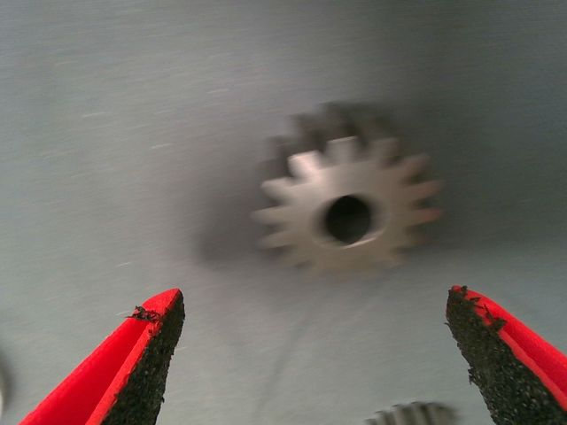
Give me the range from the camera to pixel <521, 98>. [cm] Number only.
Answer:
9.4
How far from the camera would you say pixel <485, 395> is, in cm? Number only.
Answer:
8.1
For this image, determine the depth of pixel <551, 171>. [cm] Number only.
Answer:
10.6
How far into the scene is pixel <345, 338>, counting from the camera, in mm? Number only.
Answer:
144
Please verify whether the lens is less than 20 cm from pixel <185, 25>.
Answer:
yes
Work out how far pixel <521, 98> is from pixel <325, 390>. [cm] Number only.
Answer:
14.5
